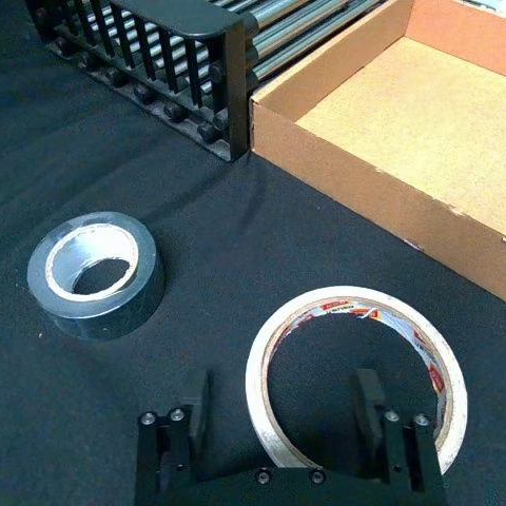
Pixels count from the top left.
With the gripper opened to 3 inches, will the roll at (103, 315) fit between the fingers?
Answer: yep
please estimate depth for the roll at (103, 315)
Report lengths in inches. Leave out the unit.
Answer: 6.9
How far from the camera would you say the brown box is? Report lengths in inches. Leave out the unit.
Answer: 11.4
